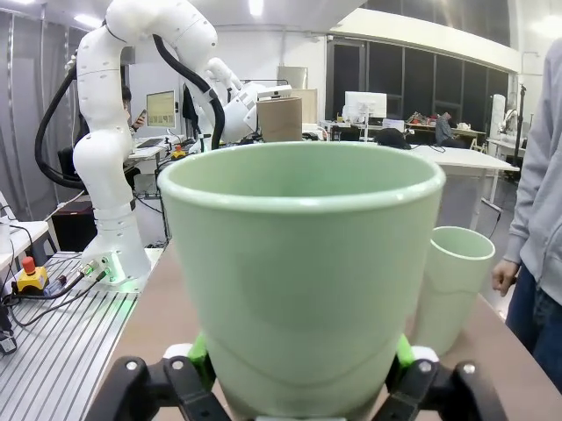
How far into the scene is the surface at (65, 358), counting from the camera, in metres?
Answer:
0.505 metres or so.
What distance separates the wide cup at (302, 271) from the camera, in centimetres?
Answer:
Estimated at 5.8 centimetres.
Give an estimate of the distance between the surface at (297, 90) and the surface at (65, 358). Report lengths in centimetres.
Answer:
The distance is about 229.9 centimetres.
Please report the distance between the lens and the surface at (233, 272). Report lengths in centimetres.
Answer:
Its depth is about 6.2 centimetres.
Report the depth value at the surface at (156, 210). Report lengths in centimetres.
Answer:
Roughly 246.7 centimetres.
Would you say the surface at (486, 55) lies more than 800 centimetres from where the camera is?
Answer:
no
